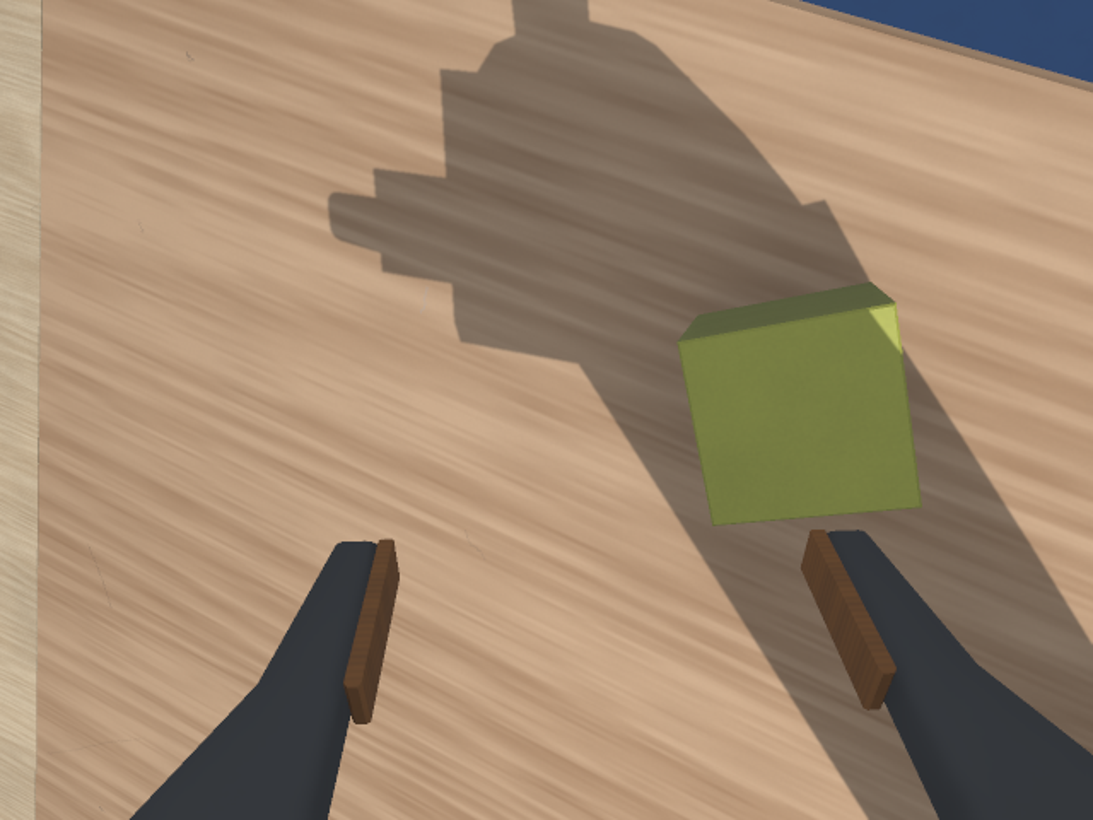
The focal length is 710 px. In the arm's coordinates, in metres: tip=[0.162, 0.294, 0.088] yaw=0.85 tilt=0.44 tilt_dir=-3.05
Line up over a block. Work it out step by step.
Block: at (801, 407)
Spot straight below the gripper: (672, 416)
Gap right in the picture ≈ 0.029 m
Gap up in the picture ≈ 0.014 m
Picture right, in the arm's axes = (cos(yaw), sin(yaw)) = (cos(0.85), sin(0.85)) = (0.660, 0.751)
Picture up, in the arm's axes = (-sin(yaw), cos(yaw)) = (-0.751, 0.660)
Move = gap right * picture right + gap up * picture up = 0.029 * (0.660, 0.751) + 0.014 * (-0.751, 0.660) = (0.009, 0.031) m
New position = tip + move = (0.162, 0.294) + (0.009, 0.031) = (0.171, 0.325) m
Length of the move = sqrt(0.009^2 + 0.031^2) = 0.032 m
Lined up before the move (within 0.02 m)? 0.032 >= 0.02, so no
